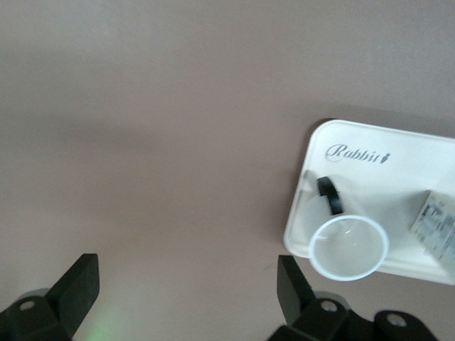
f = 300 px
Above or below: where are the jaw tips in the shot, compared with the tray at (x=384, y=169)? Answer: below
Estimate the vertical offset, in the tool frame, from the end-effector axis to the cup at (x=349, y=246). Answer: 9.8 cm down
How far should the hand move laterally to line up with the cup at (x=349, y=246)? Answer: 22.3 cm right
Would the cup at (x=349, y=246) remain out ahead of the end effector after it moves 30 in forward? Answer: no
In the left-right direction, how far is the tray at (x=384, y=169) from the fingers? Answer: 26.4 cm right
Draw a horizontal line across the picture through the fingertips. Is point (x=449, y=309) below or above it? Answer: below
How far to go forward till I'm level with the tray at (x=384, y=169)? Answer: 27.0 cm
